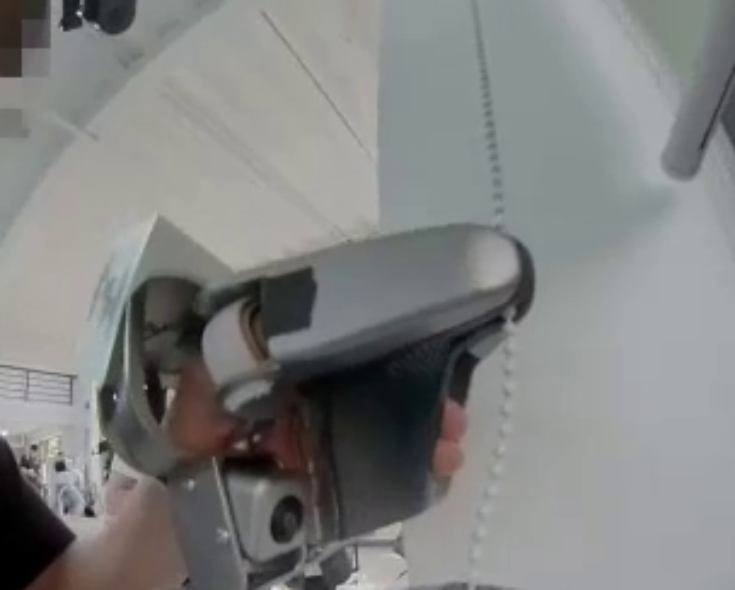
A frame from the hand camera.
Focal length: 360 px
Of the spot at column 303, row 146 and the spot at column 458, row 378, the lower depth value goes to the spot at column 458, row 378.
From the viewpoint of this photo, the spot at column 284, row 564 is eleven centimetres away.
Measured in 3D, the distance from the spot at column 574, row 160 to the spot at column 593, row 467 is eighteen centimetres.
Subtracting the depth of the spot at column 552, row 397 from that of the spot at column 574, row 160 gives four centimetres.
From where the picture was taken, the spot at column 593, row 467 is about thirteen centimetres away.
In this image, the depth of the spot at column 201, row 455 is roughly twelve centimetres.
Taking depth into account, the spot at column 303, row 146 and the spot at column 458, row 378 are two hundred thirty-one centimetres apart.
